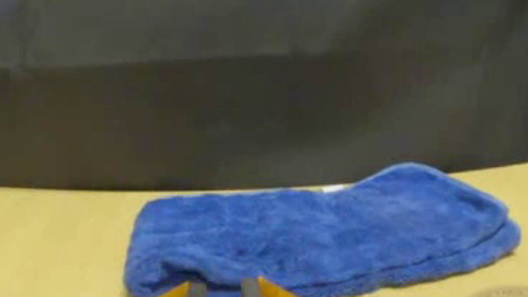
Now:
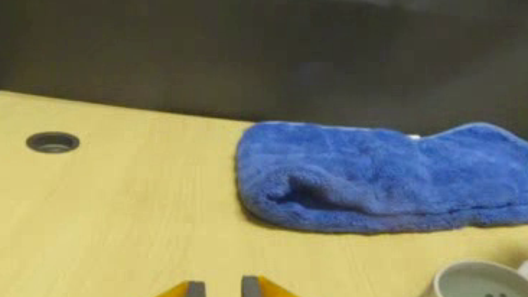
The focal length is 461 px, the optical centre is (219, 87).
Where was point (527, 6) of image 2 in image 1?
[447, 26]
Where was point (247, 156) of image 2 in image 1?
[137, 237]
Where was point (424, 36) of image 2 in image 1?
[333, 78]
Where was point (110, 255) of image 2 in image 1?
out of view
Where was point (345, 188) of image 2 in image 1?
[225, 268]
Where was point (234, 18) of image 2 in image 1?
[123, 88]
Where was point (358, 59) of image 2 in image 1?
[263, 113]
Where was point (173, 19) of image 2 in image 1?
[64, 96]
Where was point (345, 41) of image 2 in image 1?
[245, 96]
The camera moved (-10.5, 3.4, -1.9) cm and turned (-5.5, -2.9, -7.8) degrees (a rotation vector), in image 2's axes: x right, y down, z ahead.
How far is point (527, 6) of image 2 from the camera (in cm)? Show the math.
In image 1: (447, 26)
Lens distortion: too large to triangulate
Depth by eye ≈ 57.6 cm
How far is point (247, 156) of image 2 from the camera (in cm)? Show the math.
In image 1: (137, 237)
Lens distortion: too large to triangulate
Depth by eye ≈ 46.6 cm
